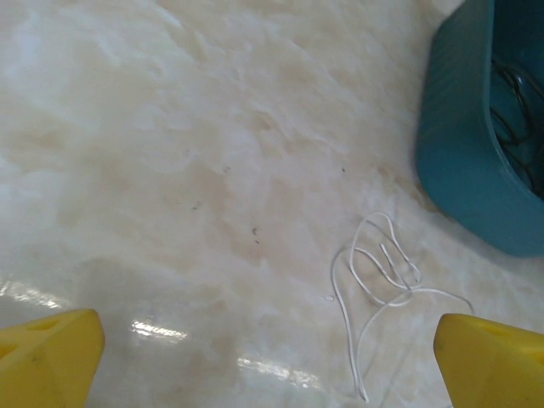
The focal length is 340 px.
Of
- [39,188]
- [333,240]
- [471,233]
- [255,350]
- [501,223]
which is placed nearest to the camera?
[39,188]

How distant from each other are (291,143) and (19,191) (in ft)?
0.468

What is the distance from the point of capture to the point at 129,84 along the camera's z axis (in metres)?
0.173

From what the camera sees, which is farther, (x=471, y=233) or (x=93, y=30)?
(x=471, y=233)

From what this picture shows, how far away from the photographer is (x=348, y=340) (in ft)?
0.610

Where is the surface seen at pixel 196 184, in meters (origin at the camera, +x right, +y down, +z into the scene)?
(-0.036, -0.011, 0.174)

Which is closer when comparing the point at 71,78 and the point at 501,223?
the point at 71,78

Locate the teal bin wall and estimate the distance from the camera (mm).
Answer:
[463,153], 207 mm

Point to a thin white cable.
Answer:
(378, 276)

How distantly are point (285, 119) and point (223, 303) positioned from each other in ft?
0.389

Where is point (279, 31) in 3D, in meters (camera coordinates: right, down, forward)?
(0.009, -0.123, 0.233)

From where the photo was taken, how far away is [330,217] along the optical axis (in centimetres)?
20.5

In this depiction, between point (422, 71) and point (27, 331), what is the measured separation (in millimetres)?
333

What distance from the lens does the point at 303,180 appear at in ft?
0.673

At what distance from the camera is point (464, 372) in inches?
3.21

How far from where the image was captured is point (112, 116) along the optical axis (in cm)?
16.5

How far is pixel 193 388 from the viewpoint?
0.145 meters

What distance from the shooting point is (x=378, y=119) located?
0.253 m

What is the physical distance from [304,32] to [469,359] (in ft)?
0.768
